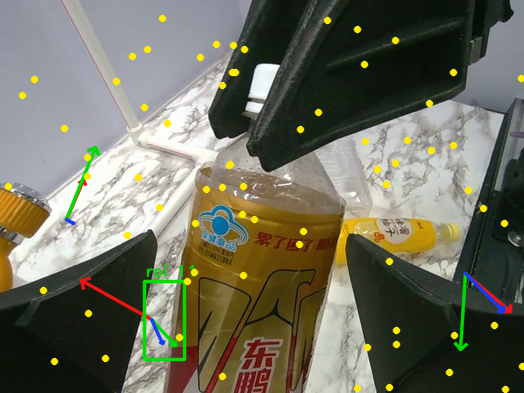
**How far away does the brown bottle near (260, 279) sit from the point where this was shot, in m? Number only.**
0.102

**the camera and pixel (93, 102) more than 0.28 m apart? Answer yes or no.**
Yes.

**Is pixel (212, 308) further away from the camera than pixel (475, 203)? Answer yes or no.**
No.

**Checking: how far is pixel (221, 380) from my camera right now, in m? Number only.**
0.110

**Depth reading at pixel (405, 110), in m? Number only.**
0.116

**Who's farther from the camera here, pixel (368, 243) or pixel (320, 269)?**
pixel (368, 243)

